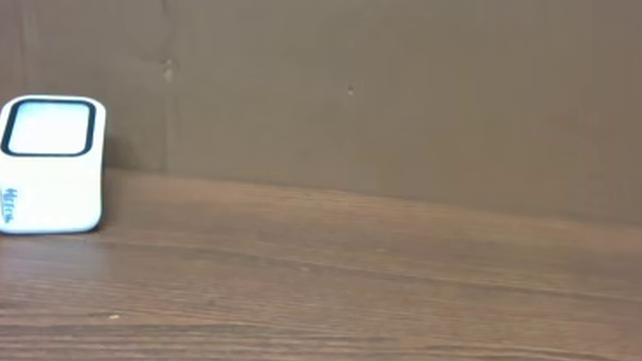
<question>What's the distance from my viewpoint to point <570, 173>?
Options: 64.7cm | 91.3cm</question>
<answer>64.7cm</answer>
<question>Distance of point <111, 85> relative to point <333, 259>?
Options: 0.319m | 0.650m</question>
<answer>0.319m</answer>
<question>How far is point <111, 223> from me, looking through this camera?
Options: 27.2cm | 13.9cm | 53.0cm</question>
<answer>53.0cm</answer>
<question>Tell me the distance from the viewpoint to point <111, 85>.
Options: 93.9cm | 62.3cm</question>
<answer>62.3cm</answer>
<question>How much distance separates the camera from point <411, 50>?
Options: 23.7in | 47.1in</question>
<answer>23.7in</answer>
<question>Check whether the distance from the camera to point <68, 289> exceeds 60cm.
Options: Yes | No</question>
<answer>No</answer>
